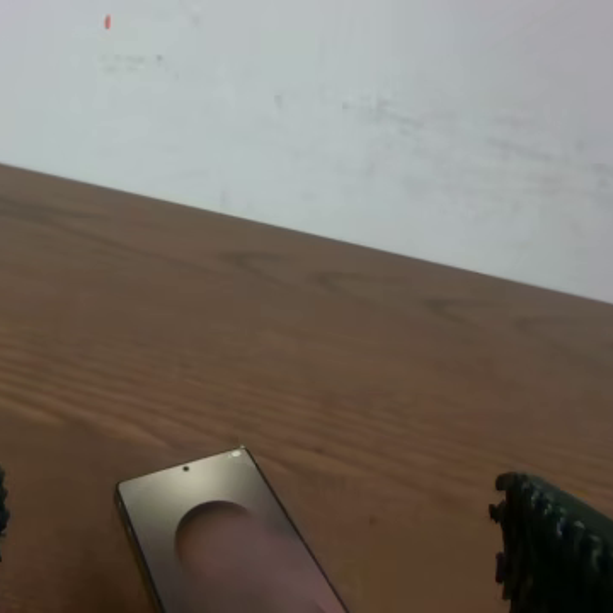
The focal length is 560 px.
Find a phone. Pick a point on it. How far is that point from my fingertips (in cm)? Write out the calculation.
Where the fingertips would meet: pixel (259, 503), depth ≈ 9.5 cm
Phone: pixel (223, 559), depth ≈ 26.0 cm
Ahead = object depth - fingertip depth = 26.0 - 9.5 = 16.5 cm
Right of the fingertips ≈ -1.8 cm
Down from the fingertips ≈ 8.5 cm
Total distance = √(ahead² + right² + down²) = √(16.5² + (-1.8)² + 8.5²) = 18.6 cm
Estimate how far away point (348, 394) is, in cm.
39.6
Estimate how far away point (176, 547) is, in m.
0.26
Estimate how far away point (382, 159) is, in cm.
57.8
